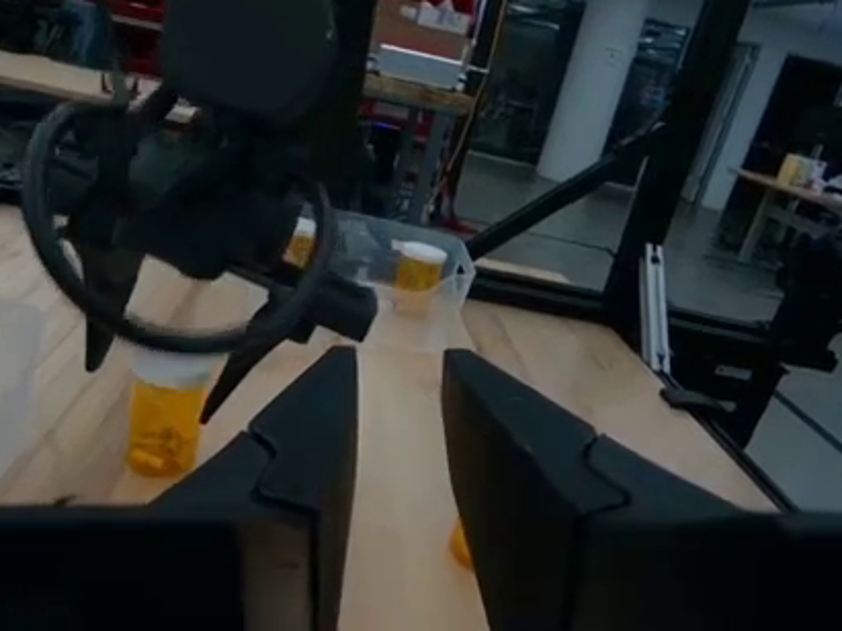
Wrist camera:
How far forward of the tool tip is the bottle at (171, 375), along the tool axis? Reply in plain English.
Approximately 21 cm.

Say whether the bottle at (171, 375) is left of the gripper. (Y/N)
Y

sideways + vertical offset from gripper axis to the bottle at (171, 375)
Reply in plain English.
Move the gripper 10 cm to the left and 12 cm down.

